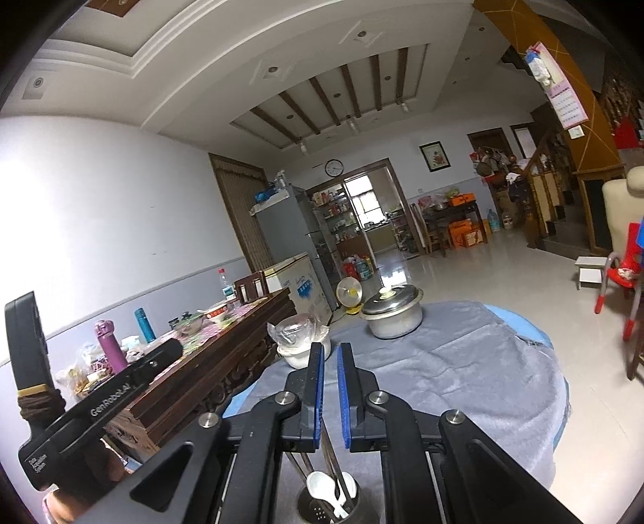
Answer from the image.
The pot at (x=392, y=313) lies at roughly 0.701 m from the camera.
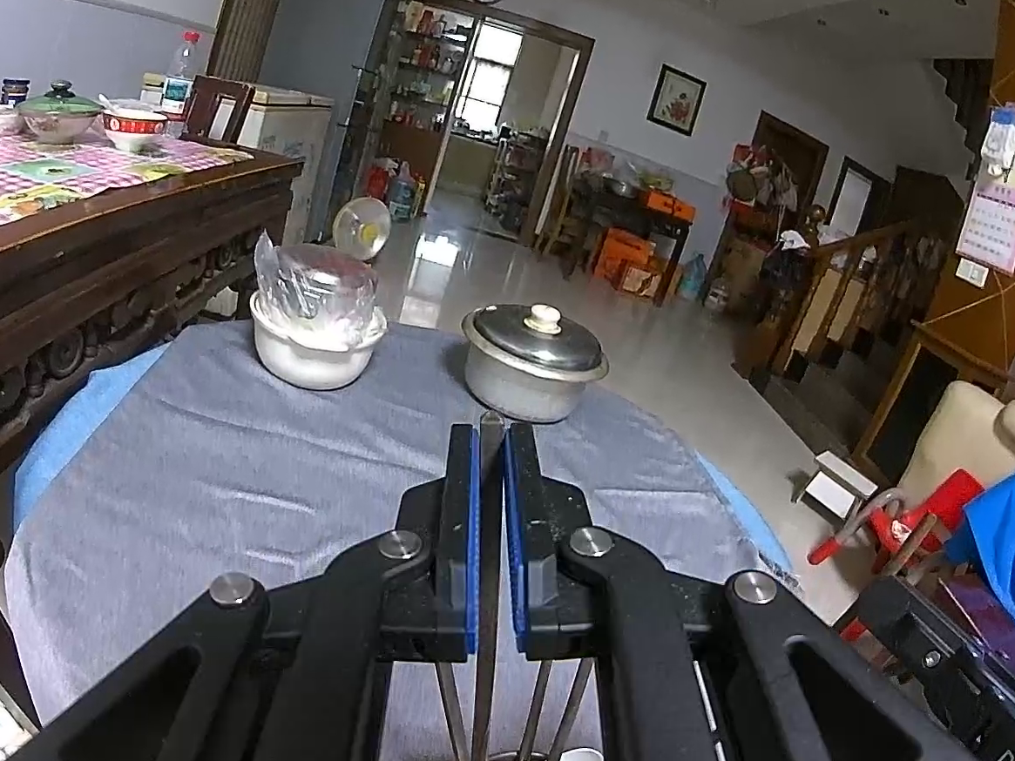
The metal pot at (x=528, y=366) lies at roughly 0.699 m from the camera.
